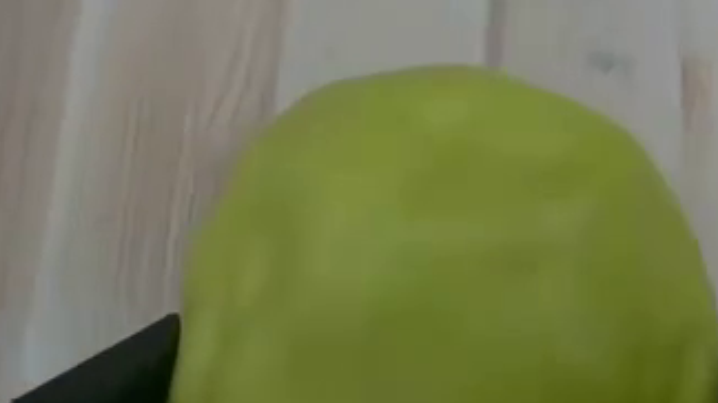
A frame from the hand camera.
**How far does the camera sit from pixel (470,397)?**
~76 mm

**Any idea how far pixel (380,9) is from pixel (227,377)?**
~101 mm

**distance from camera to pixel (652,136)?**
~154 mm

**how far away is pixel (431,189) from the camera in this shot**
~82 mm

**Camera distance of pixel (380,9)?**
~158 mm

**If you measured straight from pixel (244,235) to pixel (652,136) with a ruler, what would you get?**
~104 mm

